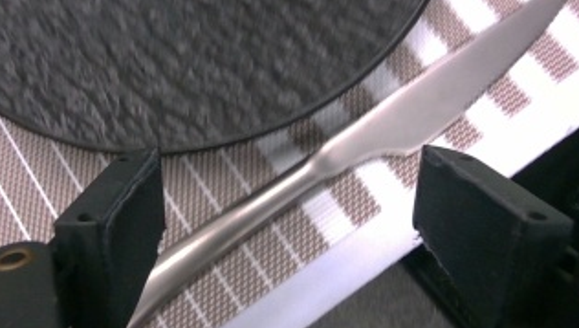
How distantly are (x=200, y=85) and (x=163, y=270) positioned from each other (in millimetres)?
66

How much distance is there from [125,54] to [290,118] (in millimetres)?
65

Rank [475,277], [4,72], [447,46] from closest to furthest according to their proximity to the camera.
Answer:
[475,277]
[4,72]
[447,46]

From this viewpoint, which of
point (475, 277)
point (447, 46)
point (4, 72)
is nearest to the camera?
point (475, 277)

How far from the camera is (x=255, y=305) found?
0.457ft

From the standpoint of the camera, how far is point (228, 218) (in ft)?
0.47

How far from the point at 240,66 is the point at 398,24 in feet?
0.17

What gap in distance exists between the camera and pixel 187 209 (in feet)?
0.47

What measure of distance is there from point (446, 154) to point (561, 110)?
8.6cm

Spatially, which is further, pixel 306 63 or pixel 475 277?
pixel 306 63

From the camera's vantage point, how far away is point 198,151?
12.4 centimetres

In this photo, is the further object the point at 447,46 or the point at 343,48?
the point at 447,46

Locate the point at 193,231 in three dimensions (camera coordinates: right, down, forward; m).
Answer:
(-0.035, 0.024, 0.142)

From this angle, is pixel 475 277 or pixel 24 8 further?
pixel 24 8

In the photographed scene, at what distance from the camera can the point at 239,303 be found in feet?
0.46

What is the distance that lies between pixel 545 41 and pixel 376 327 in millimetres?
715

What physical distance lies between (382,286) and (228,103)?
0.73m

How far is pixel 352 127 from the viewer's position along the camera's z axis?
0.15 metres

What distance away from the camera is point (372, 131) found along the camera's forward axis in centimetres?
14.8

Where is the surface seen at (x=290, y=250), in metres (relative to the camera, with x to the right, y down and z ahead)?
(0.000, 0.030, 0.142)

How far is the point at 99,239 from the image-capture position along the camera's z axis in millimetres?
63

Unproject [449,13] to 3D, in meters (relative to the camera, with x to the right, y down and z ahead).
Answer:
(0.061, -0.058, 0.154)

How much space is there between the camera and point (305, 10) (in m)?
0.14
